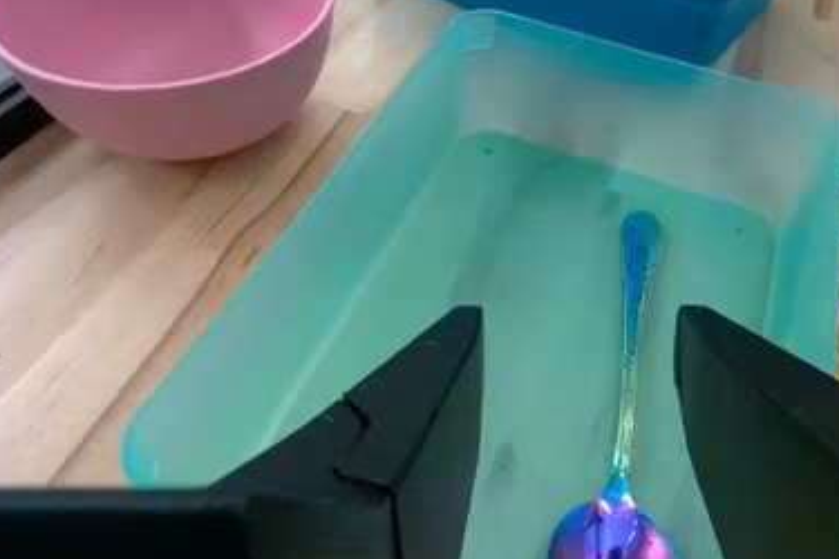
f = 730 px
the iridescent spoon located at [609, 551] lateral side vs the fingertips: right
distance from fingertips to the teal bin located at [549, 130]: 27 cm
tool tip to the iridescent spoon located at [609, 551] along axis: 8 cm
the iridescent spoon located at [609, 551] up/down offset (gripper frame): 12 cm down
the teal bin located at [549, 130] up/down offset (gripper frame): 4 cm down
